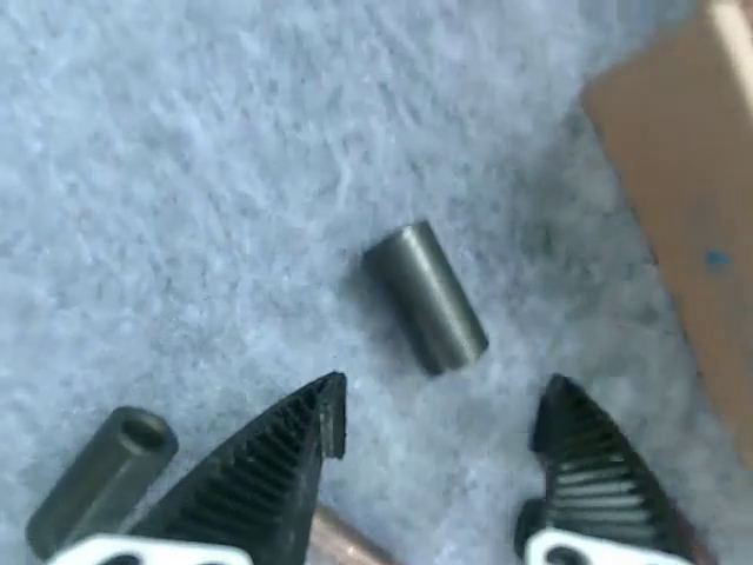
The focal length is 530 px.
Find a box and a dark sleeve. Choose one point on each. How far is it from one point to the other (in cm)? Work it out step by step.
Box: pixel (684, 165), depth ≈ 10.8 cm
Dark sleeve: pixel (426, 298), depth ≈ 12.0 cm
Gap across the image ≈ 5.8 cm
Depth gap = 12.0 − 10.8 = 1.2 cm
Total distance = √(gap across the image² + depth gap²) = √(5.8² + 1.2²) = 5.9 cm
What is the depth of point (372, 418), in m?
0.138
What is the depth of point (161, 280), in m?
0.130
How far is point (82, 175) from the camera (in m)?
0.126
